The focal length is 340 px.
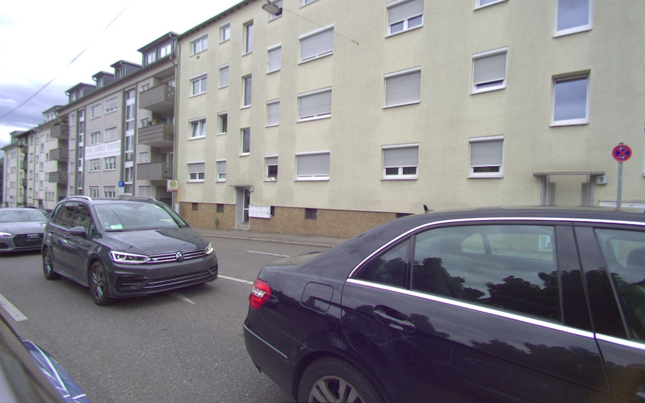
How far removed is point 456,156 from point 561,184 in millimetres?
3853

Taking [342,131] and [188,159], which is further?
[188,159]

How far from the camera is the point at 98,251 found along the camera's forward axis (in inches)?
194

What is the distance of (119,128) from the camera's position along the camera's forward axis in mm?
31327

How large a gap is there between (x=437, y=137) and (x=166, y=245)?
10448 millimetres

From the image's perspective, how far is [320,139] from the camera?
52.6 feet

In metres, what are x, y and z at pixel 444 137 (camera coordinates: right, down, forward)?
(4.69, -2.28, 12.40)

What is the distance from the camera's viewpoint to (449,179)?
12243 mm

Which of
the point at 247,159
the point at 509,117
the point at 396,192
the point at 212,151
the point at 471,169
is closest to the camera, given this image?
the point at 509,117

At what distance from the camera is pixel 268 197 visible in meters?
18.3

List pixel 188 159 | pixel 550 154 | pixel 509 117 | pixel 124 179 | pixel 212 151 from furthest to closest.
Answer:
pixel 124 179, pixel 188 159, pixel 212 151, pixel 509 117, pixel 550 154

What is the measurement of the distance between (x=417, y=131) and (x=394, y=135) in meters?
0.97

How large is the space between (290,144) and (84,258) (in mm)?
12869

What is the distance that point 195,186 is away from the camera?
22841 millimetres

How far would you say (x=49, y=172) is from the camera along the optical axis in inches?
1799

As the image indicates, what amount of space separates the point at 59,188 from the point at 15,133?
28.5 metres

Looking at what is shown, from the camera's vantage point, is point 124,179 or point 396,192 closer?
point 396,192

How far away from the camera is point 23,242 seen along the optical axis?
385 inches

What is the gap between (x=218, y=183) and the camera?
21173mm

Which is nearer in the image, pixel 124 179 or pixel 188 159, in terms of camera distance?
pixel 188 159

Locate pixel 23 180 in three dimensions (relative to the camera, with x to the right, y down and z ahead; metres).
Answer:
(-48.49, -3.25, 55.25)

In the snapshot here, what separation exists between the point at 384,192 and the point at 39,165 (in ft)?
183

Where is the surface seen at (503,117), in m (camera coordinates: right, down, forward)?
(6.21, -2.70, 11.19)
